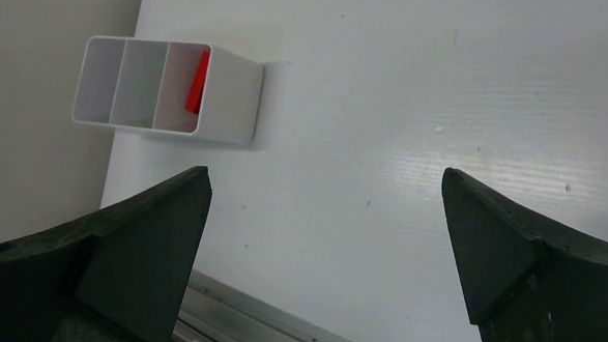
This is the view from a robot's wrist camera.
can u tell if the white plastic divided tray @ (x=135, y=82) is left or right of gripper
Left.
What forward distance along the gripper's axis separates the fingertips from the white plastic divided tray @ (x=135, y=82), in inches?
9.2 in.
